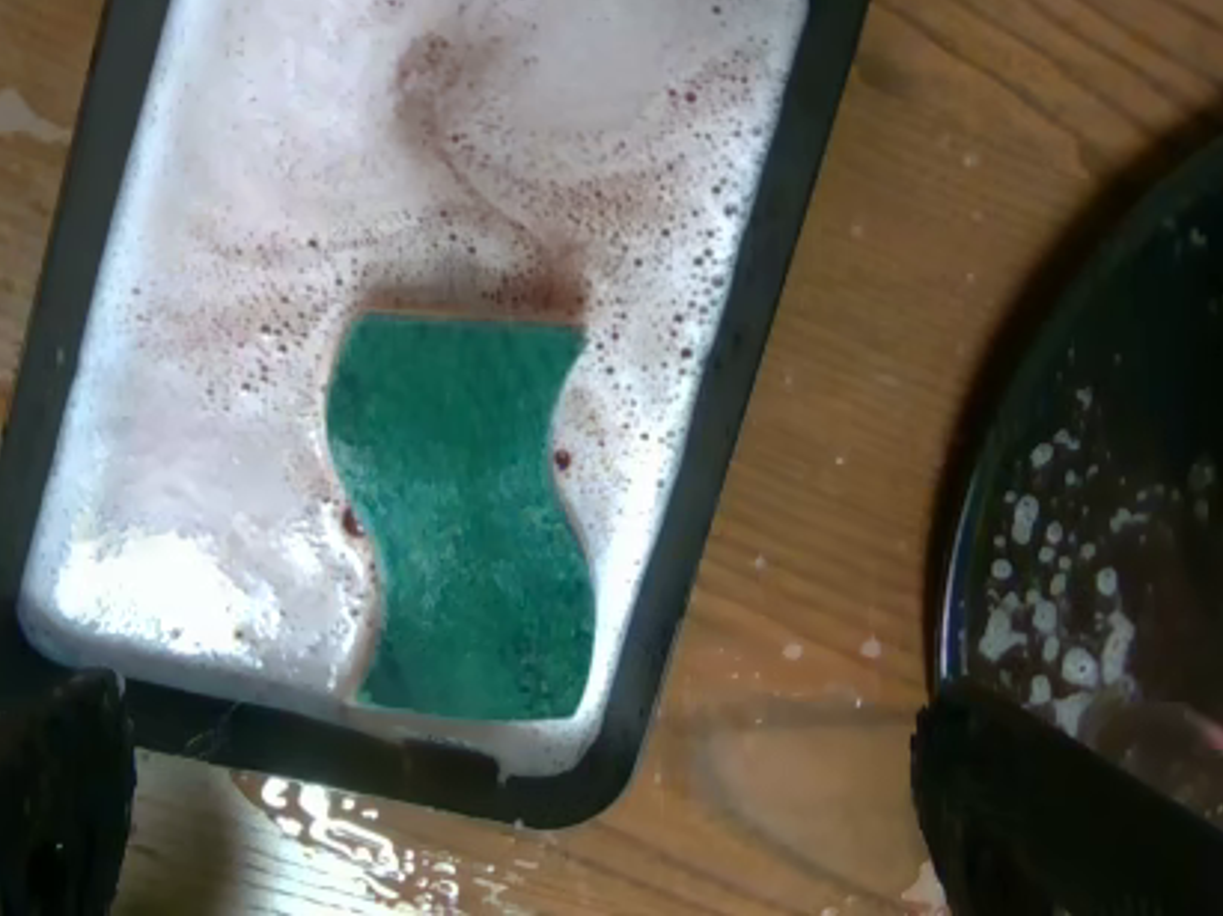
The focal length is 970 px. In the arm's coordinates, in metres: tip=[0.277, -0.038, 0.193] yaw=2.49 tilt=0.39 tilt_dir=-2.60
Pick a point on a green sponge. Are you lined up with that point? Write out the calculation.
Green sponge: pixel (447, 382)
Where the gripper would land: (426, 440)
Offset right in the picture ≈ 0.006 m
Offset up in the picture ≈ 0.016 m
Picture right, in the arm's axes = (cos(yaw), sin(yaw)) = (cos(2.49), sin(2.49)) = (-0.795, 0.606)
Picture up, in the arm's axes = (-sin(yaw), cos(yaw)) = (-0.606, -0.795)
Move = offset right × picture right + offset up × picture up = 0.006 × (-0.795, 0.606) + 0.016 × (-0.606, -0.795) = (-0.014, -0.009) m
Goal = tip + move = (0.277, -0.038) + (-0.014, -0.009) = (0.263, -0.047) m
Distance to move = √((-0.014)² + (-0.009)²) = 0.017 m
Lined up (within 0.02 m)? 0.017 < 0.02, so yes
